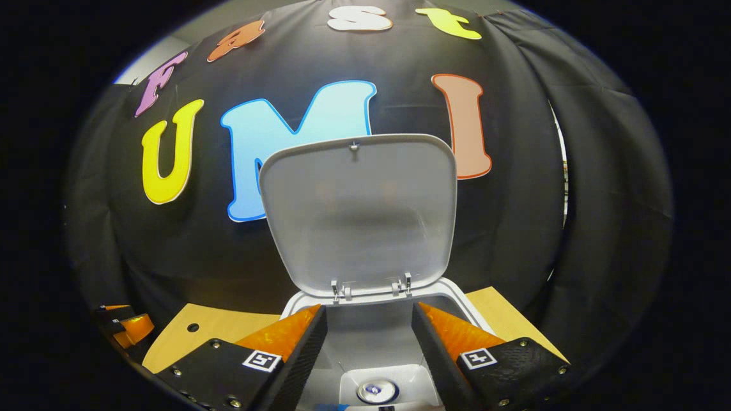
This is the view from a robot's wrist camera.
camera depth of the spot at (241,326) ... 0.426 metres
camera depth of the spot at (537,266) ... 0.428 metres
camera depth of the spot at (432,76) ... 0.360 metres
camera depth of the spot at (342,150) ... 0.172 metres
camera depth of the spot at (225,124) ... 0.337 metres
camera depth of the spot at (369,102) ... 0.359 metres
